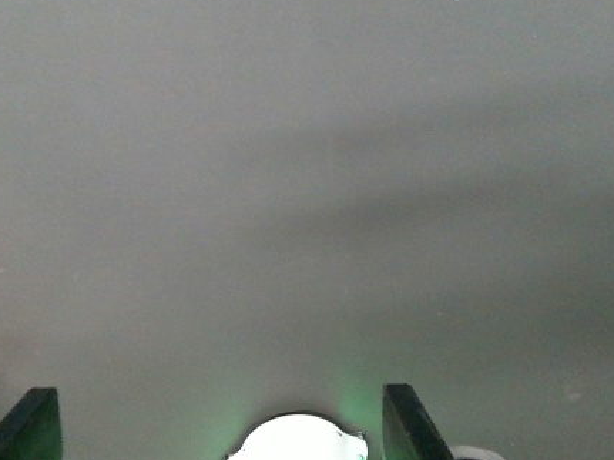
Comparing the point at 261,150 with the point at 505,279, the nearer to the camera is the point at 261,150.
Comparing the point at 237,2 with the point at 604,141, the nearer to the camera is the point at 237,2.
As the crow flies, the point at 237,2 to the point at 505,279 is 430 mm.
In this image, the depth of the point at 562,284 is roughly 675 mm.
The depth at the point at 150,383 is 669 mm.
